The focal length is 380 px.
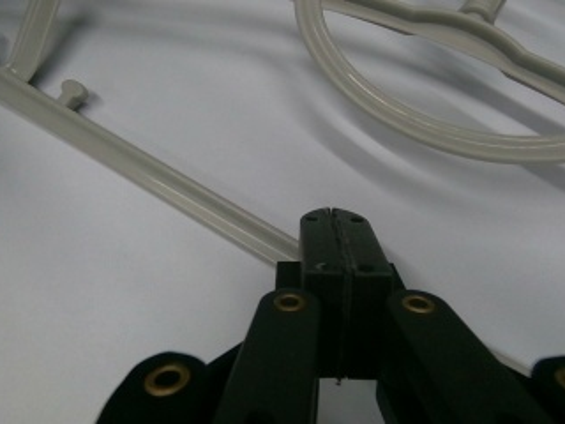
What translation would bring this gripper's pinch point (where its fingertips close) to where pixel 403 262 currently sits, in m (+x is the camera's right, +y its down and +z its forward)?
(0.025, 0.007, 0.003)

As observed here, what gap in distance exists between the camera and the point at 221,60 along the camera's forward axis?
0.525 feet

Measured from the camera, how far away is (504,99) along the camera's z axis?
14.8 centimetres

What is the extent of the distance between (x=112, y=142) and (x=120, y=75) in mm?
37

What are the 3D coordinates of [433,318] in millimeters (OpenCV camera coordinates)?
(24, 17, 61)

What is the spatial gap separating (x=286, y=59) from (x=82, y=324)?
123mm

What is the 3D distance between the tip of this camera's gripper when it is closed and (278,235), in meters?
0.015

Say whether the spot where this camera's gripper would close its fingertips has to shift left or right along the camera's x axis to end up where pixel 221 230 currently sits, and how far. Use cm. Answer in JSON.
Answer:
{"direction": "left", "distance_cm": 3.1}

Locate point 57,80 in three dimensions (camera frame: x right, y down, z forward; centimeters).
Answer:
(-9.0, -5.3, 15.5)

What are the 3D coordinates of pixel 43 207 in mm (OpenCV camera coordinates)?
(-78, -1, 127)

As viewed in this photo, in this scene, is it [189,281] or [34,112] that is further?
[34,112]

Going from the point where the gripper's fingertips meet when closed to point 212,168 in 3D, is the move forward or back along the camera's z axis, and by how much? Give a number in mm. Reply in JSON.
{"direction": "forward", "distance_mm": 21}

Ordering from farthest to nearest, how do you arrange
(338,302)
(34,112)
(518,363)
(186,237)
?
(34,112), (186,237), (518,363), (338,302)

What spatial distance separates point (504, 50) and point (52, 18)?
0.620 feet

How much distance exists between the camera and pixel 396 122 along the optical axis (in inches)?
5.28

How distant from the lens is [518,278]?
11.2 cm

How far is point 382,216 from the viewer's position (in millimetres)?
123

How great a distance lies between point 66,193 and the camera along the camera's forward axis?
0.129 meters

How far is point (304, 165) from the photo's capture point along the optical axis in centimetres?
13.3

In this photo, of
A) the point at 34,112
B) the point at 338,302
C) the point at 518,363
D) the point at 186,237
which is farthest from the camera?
the point at 34,112

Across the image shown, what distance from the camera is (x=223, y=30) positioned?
170mm

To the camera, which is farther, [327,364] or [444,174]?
[444,174]

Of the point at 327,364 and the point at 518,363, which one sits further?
the point at 518,363

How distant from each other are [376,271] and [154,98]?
0.388 ft

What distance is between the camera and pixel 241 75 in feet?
0.511

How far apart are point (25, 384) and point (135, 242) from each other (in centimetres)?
4.6

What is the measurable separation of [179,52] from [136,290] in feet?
0.341
